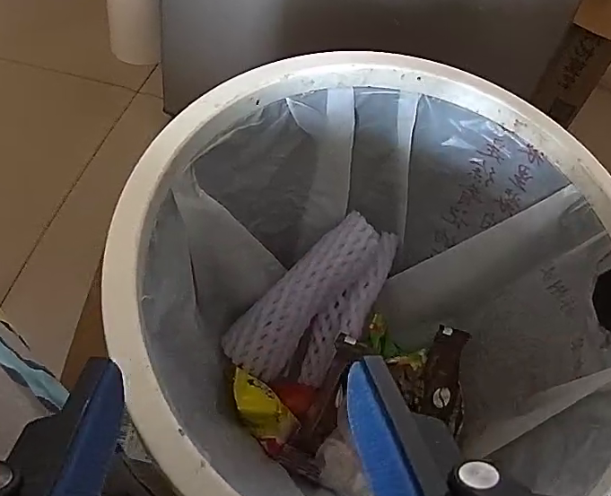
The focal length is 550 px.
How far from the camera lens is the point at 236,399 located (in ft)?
0.94

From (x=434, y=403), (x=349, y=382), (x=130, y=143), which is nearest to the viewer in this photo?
(x=349, y=382)

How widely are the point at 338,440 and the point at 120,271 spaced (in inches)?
6.97

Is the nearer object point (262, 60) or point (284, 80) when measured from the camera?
point (284, 80)

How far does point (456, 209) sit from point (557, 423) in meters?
0.14

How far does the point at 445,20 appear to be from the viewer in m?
0.55

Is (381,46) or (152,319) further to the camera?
(381,46)

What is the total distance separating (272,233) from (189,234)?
0.283 ft

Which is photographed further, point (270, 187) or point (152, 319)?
point (270, 187)

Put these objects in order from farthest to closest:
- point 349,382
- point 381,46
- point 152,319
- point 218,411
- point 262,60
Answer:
point 262,60
point 381,46
point 218,411
point 152,319
point 349,382

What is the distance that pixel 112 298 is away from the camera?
0.576 ft

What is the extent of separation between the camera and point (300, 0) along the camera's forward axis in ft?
1.91

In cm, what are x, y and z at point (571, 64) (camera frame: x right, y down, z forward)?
(49.4, -32.5, 88.3)

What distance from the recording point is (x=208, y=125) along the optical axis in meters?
0.23

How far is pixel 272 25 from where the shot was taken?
0.62 m

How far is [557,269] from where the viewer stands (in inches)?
10.85

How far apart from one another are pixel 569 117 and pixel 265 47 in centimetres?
65.9

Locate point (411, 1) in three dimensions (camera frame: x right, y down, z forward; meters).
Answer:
(0.120, -0.262, 0.545)

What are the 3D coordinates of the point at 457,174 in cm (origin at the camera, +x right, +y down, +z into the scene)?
(8.7, -4.1, 30.6)

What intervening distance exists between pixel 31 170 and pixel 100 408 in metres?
0.77

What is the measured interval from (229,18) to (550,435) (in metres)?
0.58

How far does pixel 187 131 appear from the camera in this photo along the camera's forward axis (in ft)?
0.72

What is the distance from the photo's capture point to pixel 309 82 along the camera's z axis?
10.13 inches
